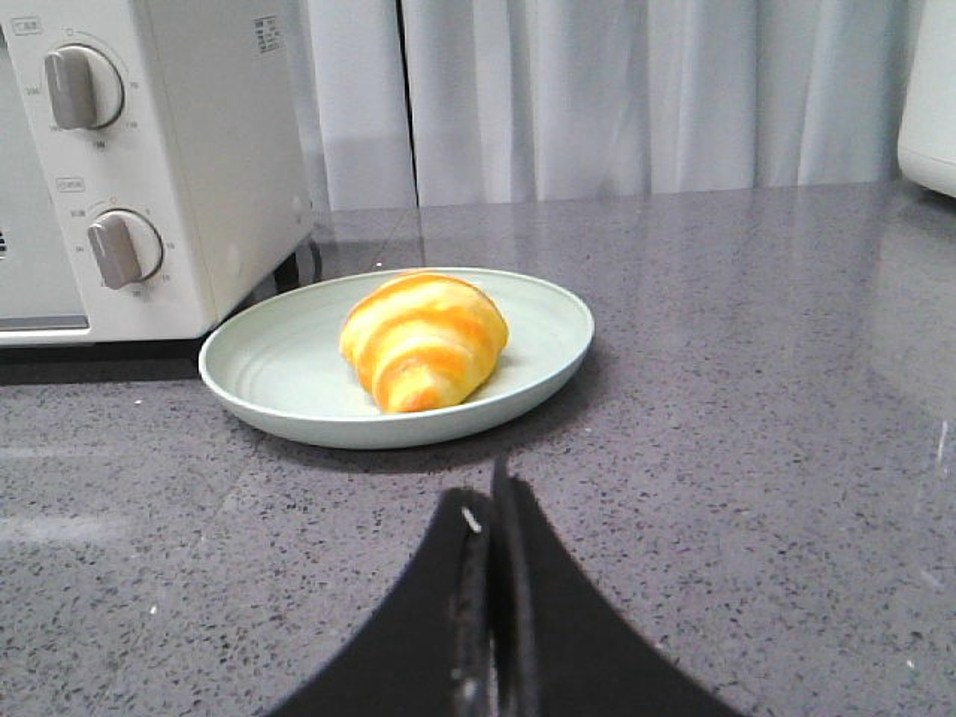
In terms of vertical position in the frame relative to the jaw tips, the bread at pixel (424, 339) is further up.
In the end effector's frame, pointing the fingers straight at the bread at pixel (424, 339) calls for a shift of 26mm to the left and 45mm down.
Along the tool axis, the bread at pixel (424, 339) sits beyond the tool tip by 212mm.
